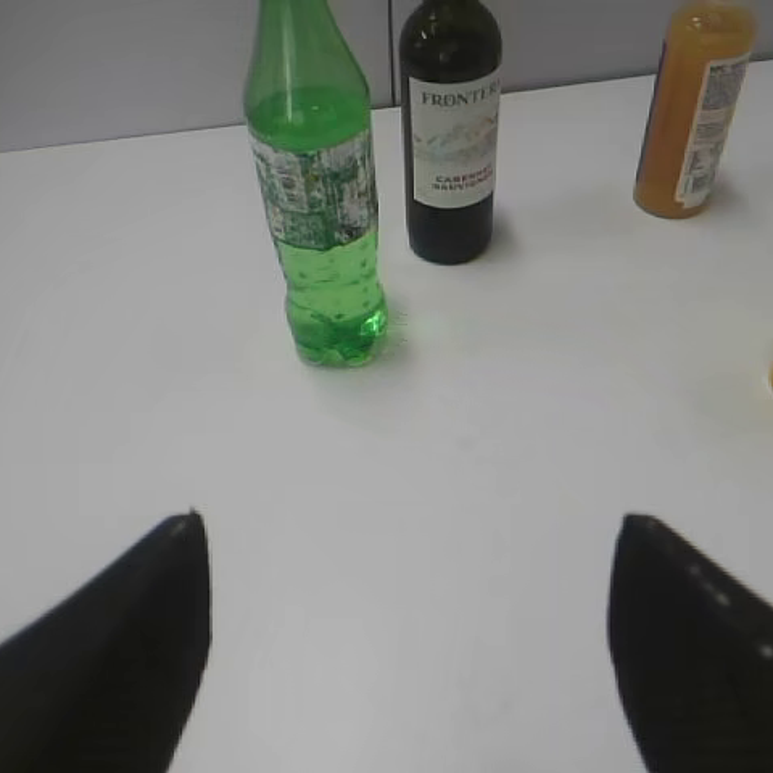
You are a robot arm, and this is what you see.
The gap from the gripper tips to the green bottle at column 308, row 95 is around 29 cm.
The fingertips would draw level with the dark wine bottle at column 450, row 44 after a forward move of 37 cm.
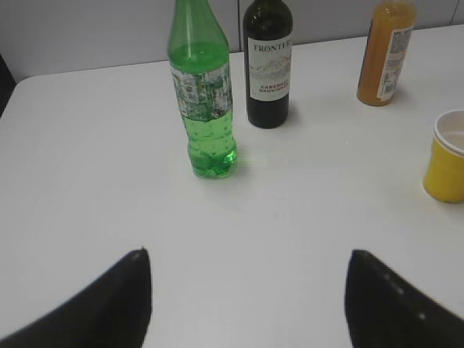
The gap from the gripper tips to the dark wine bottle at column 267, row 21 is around 38 cm.
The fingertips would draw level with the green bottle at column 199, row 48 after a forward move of 28 cm.
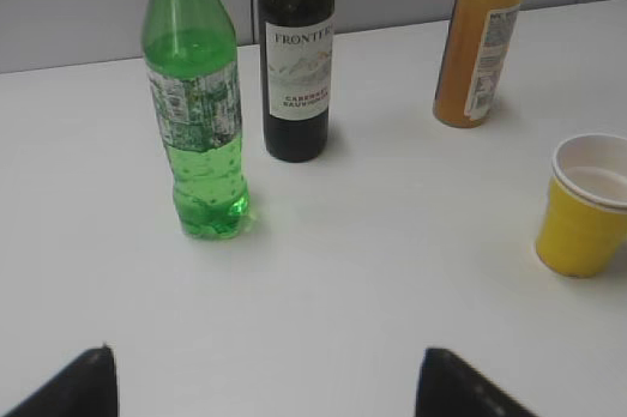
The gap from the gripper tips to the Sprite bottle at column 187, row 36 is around 29 cm.
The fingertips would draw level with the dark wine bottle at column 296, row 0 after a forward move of 37 cm.
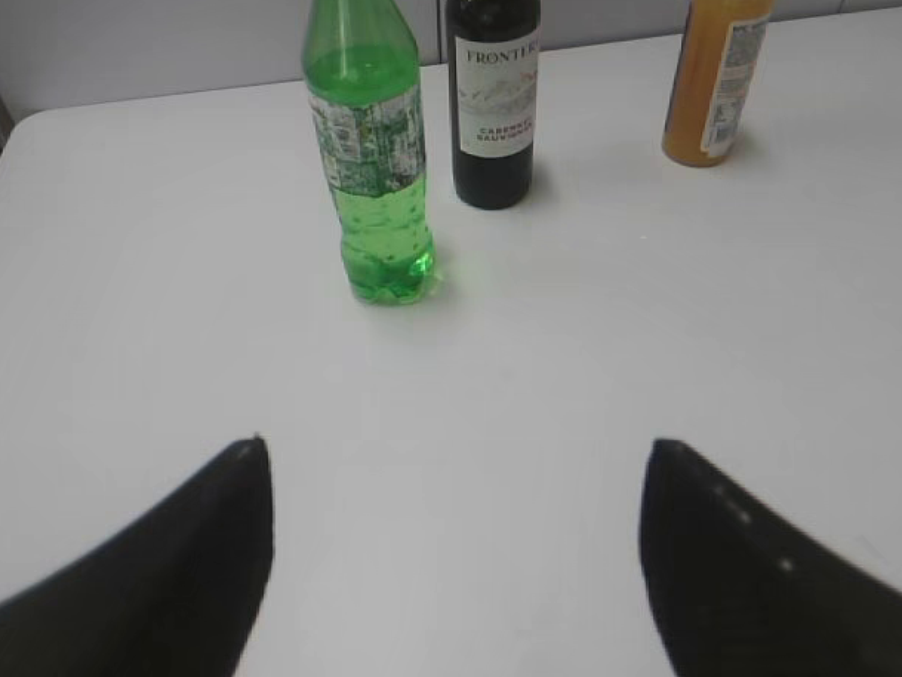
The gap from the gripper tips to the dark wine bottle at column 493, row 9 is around 38 cm.
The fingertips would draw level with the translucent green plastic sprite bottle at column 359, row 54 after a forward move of 28 cm.
